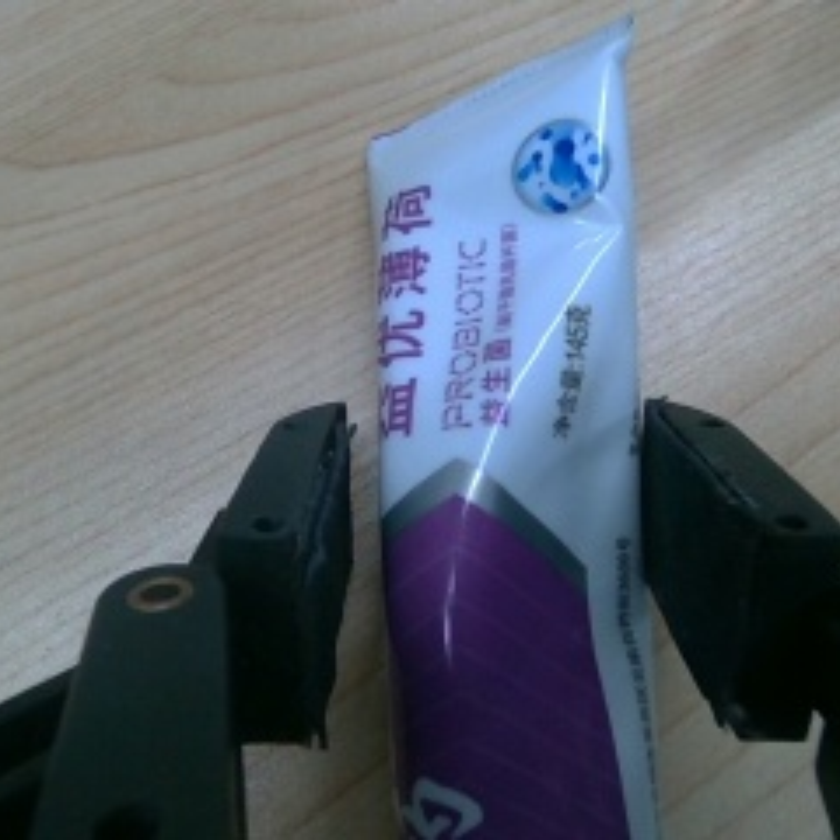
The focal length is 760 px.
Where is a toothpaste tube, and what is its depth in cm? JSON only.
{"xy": [502, 180], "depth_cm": 10.2}
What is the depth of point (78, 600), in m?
0.112
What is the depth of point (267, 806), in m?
0.106
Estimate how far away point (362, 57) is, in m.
0.133
